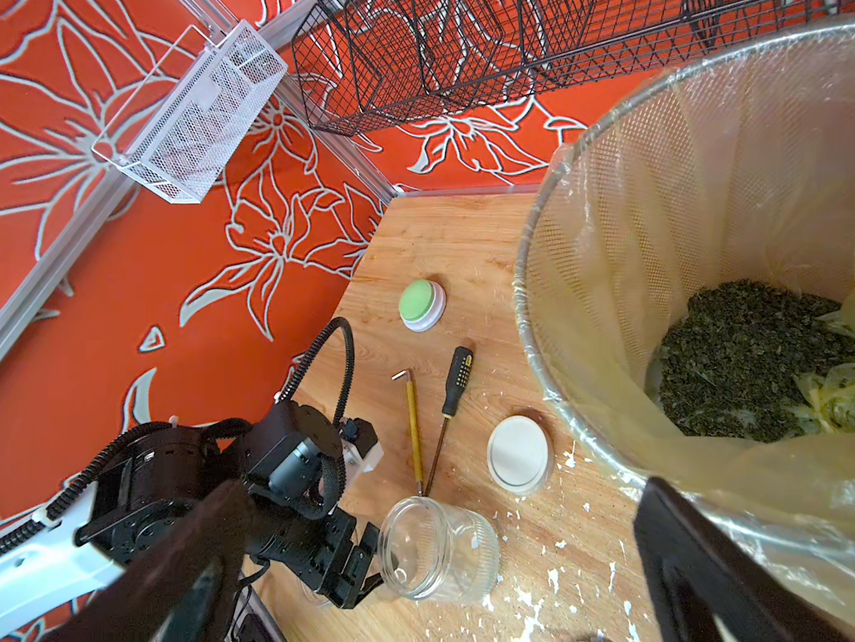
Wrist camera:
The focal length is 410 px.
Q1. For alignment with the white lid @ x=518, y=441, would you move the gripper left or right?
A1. right

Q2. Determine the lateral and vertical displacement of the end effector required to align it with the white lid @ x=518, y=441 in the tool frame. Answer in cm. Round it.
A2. 9 right, then 30 down

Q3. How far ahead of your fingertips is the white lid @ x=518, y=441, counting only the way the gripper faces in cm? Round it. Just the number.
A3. 29

